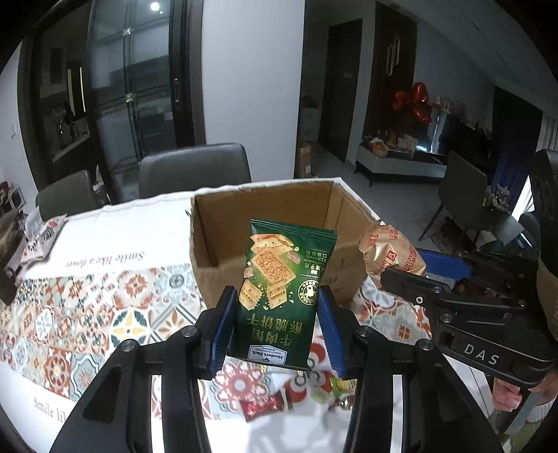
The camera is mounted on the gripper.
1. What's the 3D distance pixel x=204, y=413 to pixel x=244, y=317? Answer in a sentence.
The Euclidean distance from pixel x=204, y=413 to pixel x=244, y=317 measures 22.5 centimeters.
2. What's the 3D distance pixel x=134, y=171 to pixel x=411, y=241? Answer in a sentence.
The Euclidean distance from pixel x=134, y=171 to pixel x=411, y=241 measures 228.5 centimeters.
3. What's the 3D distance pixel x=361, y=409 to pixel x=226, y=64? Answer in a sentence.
The Euclidean distance from pixel x=361, y=409 to pixel x=226, y=64 measures 138.1 centimeters.
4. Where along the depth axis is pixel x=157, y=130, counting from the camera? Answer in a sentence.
Pixel x=157, y=130 lies at roughly 114.5 centimeters from the camera.
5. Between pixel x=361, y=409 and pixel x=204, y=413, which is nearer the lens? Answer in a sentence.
Between pixel x=204, y=413 and pixel x=361, y=409, the one closer to the camera is pixel x=361, y=409.
